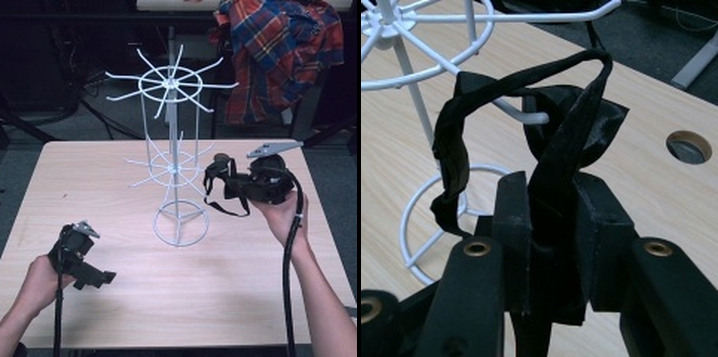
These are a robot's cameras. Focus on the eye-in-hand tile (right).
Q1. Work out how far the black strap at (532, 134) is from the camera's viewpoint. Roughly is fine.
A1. 5 inches.

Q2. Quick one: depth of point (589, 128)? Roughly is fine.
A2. 4 inches.

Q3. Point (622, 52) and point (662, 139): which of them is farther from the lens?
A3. Point (622, 52).

